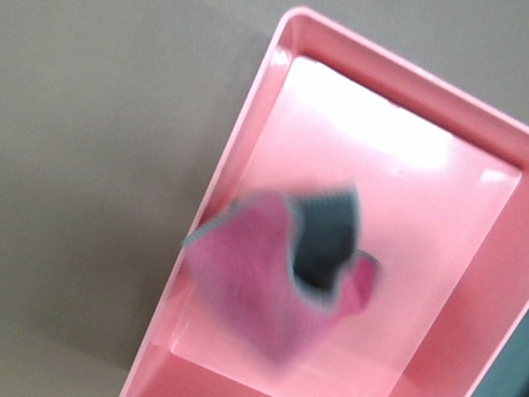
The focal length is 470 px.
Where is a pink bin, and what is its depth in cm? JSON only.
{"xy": [491, 283], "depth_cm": 37.8}
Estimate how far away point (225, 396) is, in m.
0.424
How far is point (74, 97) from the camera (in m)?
0.386
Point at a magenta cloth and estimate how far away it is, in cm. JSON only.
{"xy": [272, 270], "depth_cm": 30.8}
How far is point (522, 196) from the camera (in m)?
0.388
